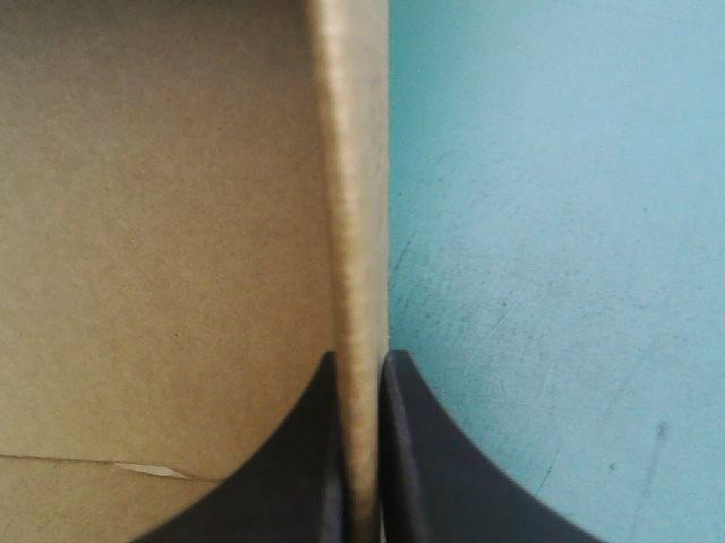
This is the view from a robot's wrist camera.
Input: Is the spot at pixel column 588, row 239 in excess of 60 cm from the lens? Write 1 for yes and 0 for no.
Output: 0
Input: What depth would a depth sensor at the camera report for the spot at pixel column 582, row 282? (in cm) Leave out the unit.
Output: 38.3
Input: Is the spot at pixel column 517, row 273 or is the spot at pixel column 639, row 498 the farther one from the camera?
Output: spot at pixel column 517, row 273
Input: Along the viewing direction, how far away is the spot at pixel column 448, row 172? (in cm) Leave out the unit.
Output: 42.4
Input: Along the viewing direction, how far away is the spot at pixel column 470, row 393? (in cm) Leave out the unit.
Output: 37.1
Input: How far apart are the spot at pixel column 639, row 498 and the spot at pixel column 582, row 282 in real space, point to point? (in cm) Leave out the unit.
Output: 13.5
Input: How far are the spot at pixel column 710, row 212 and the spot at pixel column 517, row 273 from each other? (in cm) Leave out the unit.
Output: 13.6
